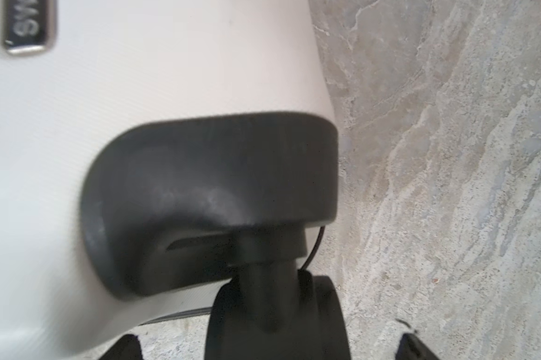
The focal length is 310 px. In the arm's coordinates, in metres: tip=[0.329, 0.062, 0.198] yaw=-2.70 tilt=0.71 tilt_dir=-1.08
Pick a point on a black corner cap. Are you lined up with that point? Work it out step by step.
Black corner cap: at (185, 182)
Going straight down, the gripper lands at: (265, 290)
Error right in the picture ≈ -0.017 m
Error up in the picture ≈ 0.043 m
Picture right, in the arm's axes = (cos(yaw), sin(yaw)) = (cos(-2.70), sin(-2.70)) = (-0.904, -0.427)
Picture up, in the arm's axes = (-sin(yaw), cos(yaw)) = (0.427, -0.904)
Move = error right × picture right + error up × picture up = -0.017 × (-0.904, -0.427) + 0.043 × (0.427, -0.904) = (0.034, -0.032) m
Goal = tip + move = (0.329, 0.062) + (0.034, -0.032) = (0.363, 0.030) m
Length of the move = √(0.034² + (-0.032)²) = 0.047 m
Lined up (within 0.02 m)? 0.047 ≥ 0.02, so no
